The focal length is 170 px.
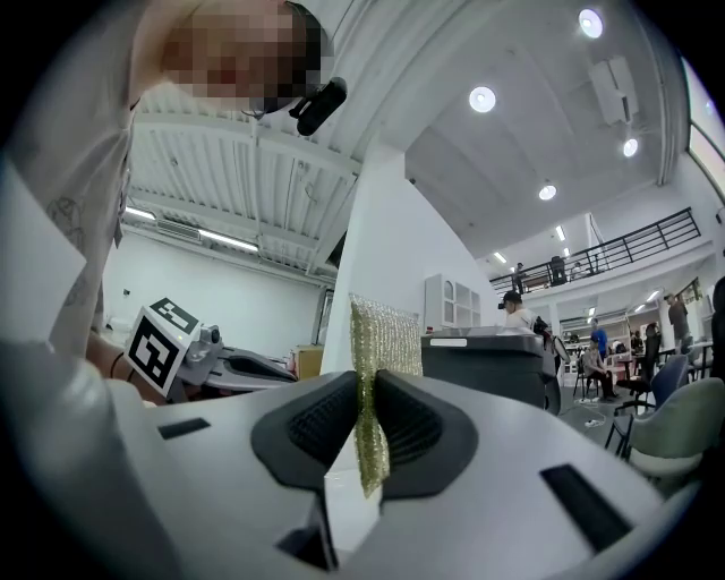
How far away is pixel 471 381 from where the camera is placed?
0.440 m

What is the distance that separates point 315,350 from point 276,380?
1.532 m

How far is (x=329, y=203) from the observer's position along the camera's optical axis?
2092 mm

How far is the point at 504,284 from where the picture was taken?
4.638 m

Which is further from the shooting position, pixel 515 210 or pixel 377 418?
pixel 515 210

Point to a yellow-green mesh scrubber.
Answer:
[384,341]

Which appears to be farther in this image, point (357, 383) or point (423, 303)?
point (423, 303)

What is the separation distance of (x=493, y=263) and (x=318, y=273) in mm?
5575

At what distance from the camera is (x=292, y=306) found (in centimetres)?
397.4

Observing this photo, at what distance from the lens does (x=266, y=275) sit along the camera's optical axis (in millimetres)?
3865

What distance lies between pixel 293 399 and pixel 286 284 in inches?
173.32

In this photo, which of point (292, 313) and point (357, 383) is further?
point (292, 313)

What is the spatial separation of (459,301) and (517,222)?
465.1 cm

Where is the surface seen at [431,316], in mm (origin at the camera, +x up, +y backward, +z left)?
(-336, -1919, -766)

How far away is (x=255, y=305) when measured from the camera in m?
3.610

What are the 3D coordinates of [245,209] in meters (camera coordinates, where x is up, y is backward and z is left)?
(1.274, -2.299, 1.939)

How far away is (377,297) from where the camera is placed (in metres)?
0.687

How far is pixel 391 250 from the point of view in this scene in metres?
0.780
